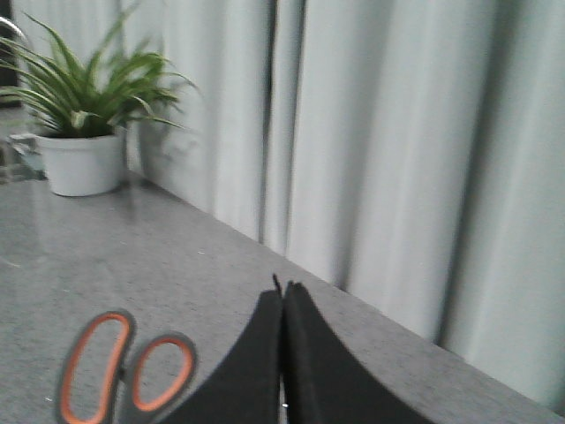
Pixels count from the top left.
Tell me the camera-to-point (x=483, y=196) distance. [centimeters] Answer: 46.4 centimetres
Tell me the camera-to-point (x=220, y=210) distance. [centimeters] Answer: 85.0 centimetres
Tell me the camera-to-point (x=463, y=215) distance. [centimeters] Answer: 48.4 centimetres
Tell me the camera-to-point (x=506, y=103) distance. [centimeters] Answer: 43.6 centimetres
